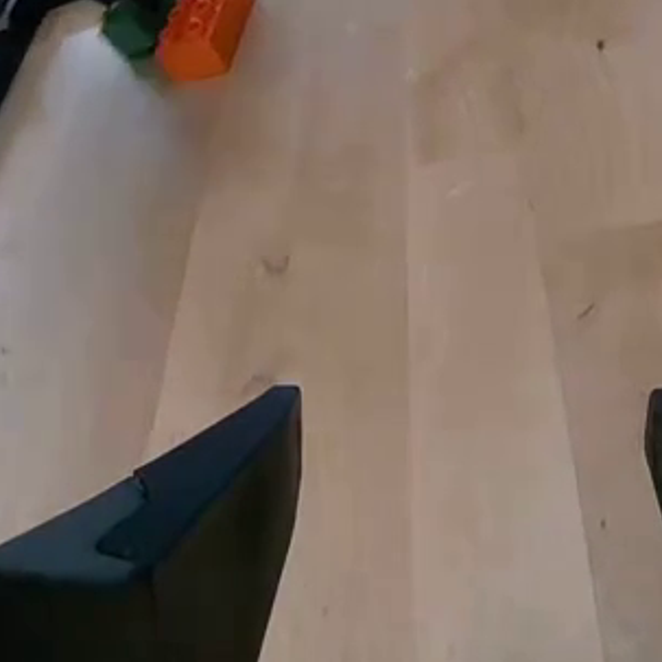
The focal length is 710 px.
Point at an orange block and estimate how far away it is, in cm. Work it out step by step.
Location: (202, 33)
Opposite edges: (172, 10), (242, 36)
Apparent span = √((242 - 172)² + (36 - 10)²) = 75 px
Physical span ≈ 3.6 cm
Depth = focal length × physical span / apparent span = 710 × 3.6 / 75 = 34.1 cm
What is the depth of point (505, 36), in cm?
29.8
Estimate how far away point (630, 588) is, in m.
0.170
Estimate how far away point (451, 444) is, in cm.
20.6
